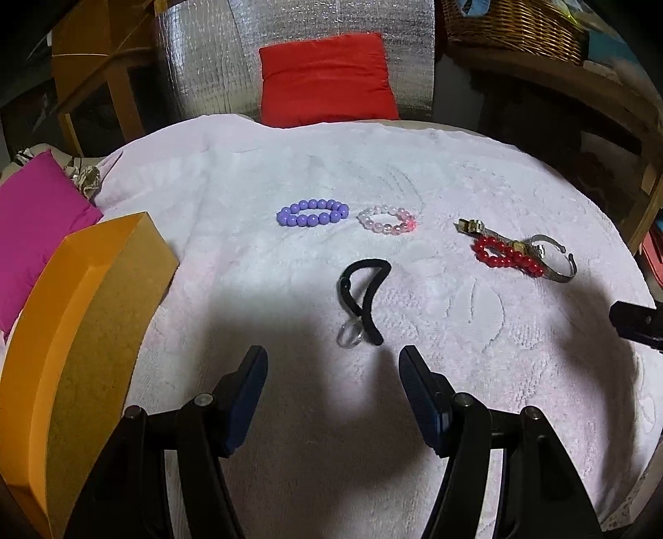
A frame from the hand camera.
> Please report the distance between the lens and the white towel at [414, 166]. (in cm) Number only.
29.1
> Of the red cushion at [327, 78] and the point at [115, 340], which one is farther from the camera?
red cushion at [327, 78]
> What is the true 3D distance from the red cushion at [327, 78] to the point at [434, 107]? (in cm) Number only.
45.3
